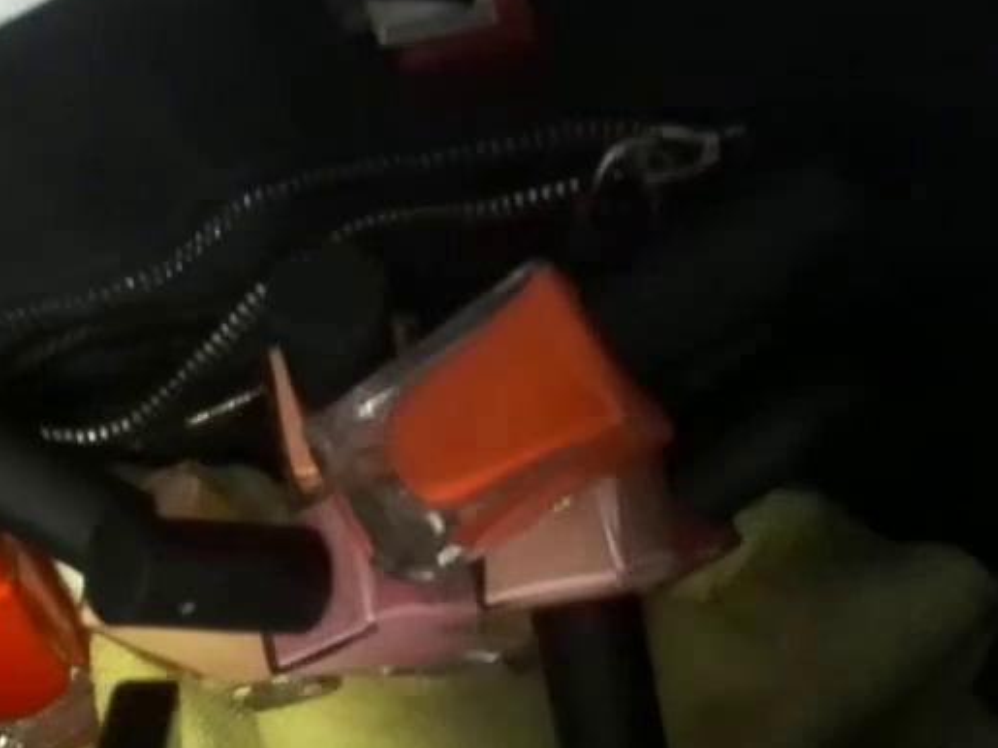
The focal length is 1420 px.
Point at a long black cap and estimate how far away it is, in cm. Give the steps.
Position in the image: (595, 644)
Opposite edges: (552, 724), (659, 703)
Span in the image = √((659 − 552)² + (724 − 703)²) = 109 px
Actual span ≈ 1.7 cm
Depth = focal length × actual span ÷ span in the image = 1420 × 1.7 ÷ 109 = 22.1 cm
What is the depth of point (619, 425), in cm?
18.9
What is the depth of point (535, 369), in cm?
19.1
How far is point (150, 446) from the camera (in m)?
0.241
